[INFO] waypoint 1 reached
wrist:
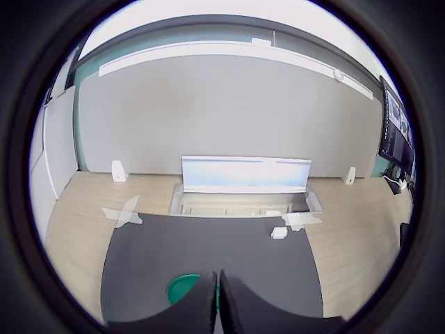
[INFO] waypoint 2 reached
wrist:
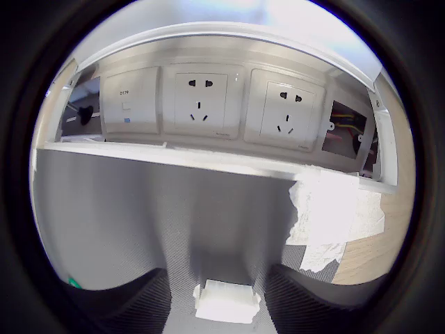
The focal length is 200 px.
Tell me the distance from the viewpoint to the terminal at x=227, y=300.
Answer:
6.4 cm
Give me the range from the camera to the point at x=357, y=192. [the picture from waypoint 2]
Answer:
8.0 cm
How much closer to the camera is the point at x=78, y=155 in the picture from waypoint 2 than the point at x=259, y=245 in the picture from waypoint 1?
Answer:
24.8 cm
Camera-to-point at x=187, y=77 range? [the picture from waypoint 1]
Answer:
34.9 cm
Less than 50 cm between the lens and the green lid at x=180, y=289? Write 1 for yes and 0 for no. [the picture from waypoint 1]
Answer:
1
